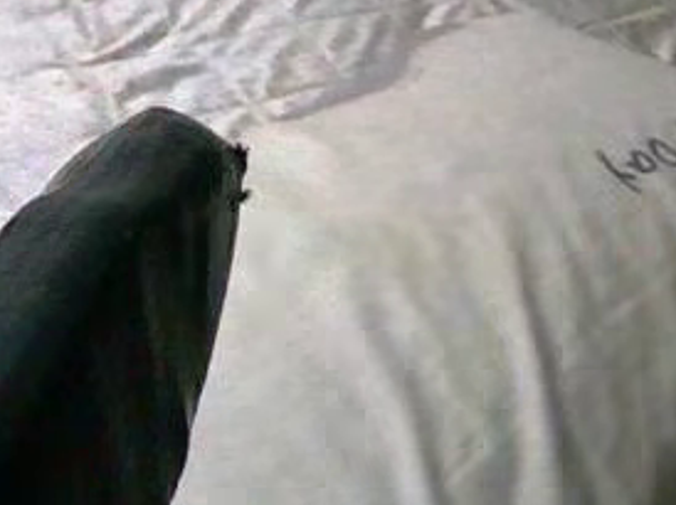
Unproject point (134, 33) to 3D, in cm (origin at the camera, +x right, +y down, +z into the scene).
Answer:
(-16.3, -17.8, 83.8)

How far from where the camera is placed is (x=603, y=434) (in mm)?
407

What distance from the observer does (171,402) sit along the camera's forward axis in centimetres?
8.8

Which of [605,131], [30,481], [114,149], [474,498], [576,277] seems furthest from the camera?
[605,131]

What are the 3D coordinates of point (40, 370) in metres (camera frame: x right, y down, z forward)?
(-0.018, 0.007, 0.066)

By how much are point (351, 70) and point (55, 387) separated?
0.777 m

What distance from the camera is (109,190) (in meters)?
0.080

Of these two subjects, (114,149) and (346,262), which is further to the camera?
(346,262)

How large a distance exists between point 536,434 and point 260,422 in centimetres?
10.4

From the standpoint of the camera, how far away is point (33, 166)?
71.5 centimetres

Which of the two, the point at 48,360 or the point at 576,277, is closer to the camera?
the point at 48,360

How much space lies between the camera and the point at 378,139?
502 millimetres

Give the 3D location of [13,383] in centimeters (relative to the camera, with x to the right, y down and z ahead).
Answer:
(-1.9, 0.7, 6.5)

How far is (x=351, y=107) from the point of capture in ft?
1.764

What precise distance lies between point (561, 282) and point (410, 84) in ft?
0.545

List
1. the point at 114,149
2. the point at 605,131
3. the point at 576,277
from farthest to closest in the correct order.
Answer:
the point at 605,131 > the point at 576,277 > the point at 114,149

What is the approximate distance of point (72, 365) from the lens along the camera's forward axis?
0.069m

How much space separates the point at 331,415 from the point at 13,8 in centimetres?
58.8

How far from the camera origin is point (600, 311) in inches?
17.22

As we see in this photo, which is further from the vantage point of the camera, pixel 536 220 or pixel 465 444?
pixel 536 220

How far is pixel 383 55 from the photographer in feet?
2.777

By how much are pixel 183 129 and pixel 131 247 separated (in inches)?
0.77

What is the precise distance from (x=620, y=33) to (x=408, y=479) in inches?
25.35
